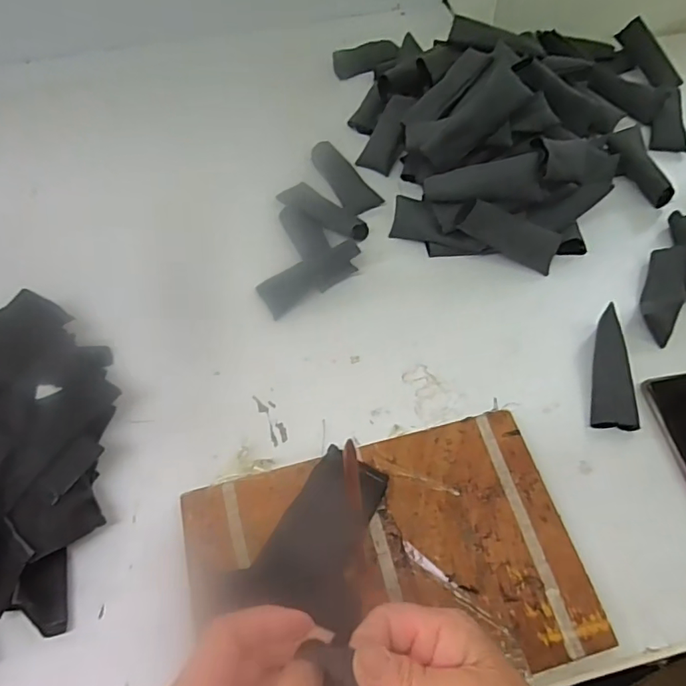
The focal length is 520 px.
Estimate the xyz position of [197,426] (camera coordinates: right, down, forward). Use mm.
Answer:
(-125, 72, 450)

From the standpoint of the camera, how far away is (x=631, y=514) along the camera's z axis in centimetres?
39.7

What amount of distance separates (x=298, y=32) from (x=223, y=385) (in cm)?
58.7

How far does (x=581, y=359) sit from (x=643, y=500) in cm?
12.7

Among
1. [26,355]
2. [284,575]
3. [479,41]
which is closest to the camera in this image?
[284,575]

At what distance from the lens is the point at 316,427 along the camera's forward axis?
443 millimetres

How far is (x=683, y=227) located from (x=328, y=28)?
0.567 m

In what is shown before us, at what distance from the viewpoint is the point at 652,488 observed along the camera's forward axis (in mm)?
407

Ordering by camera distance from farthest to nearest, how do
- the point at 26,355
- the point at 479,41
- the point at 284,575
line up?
the point at 479,41 > the point at 26,355 > the point at 284,575

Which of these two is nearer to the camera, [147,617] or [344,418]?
[147,617]

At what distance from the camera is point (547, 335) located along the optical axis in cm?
48.6

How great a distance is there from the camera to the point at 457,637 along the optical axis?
0.797ft

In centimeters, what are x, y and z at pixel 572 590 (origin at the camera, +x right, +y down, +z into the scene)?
(16.0, 17.3, 36.4)

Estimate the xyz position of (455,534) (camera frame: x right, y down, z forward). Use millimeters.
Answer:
(82, 141, 383)

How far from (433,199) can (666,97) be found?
35.6cm

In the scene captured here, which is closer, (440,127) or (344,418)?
(344,418)

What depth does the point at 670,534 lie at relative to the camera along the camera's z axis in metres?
0.389

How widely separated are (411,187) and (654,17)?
55.1 centimetres

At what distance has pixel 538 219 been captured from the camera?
0.529 m

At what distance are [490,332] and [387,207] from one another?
18.7 centimetres

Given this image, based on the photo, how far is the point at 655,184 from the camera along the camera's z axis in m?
0.563

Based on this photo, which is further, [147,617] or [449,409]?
[449,409]

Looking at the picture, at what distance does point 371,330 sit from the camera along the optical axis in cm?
49.4
